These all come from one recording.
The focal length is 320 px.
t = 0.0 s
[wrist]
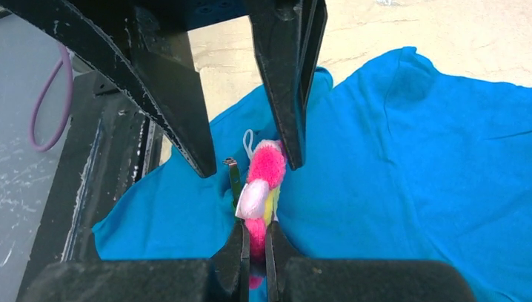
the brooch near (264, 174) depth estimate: 13.3 cm
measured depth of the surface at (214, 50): 37.5 cm
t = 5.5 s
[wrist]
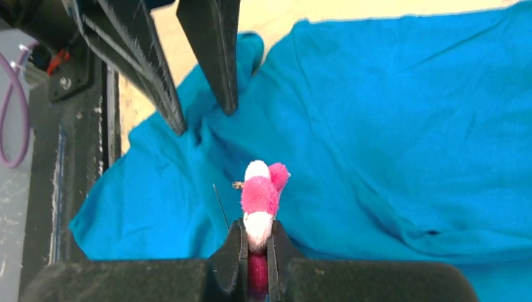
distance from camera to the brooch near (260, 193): 13.1 cm
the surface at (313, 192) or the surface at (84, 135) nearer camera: the surface at (313, 192)
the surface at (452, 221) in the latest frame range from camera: 20.4 cm
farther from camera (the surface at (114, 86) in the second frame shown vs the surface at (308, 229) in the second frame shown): the surface at (114, 86) in the second frame shown
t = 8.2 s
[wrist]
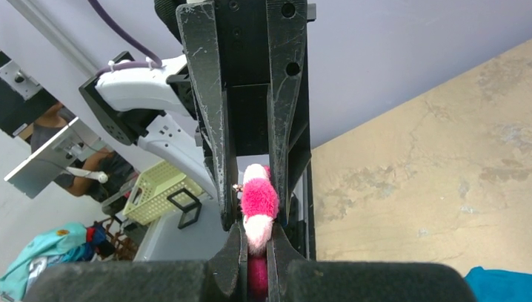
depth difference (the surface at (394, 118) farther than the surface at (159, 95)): 31.7 cm
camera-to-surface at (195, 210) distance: 92.6 cm
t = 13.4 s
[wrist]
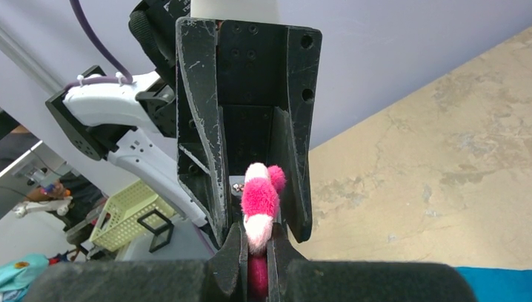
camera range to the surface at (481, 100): 58.8 cm
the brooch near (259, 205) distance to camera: 12.7 cm
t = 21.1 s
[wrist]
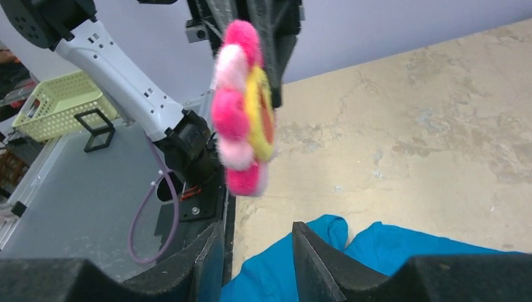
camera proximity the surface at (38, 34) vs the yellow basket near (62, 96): the surface at (38, 34)
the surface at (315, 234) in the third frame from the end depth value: 61.3 cm
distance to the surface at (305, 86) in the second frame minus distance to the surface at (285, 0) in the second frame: -4.8 cm
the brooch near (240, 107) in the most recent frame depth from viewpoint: 10.5 cm
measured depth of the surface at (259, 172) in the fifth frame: 12.1 cm
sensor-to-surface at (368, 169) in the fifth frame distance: 54.4 cm
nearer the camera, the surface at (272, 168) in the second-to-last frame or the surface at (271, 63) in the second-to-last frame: the surface at (272, 168) in the second-to-last frame
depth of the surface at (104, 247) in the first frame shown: 28.9 cm
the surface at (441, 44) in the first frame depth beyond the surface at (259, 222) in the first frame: 15.7 cm
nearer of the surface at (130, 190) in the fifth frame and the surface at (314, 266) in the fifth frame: the surface at (314, 266) in the fifth frame
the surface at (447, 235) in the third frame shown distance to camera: 45.4 cm
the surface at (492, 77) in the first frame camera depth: 25.3 cm
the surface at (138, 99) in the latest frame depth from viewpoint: 48.6 cm
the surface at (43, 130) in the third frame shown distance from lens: 125.3 cm
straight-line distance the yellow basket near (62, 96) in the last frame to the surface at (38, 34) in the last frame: 71.8 cm
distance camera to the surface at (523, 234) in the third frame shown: 39.7 cm
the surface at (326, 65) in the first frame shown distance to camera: 31.2 cm
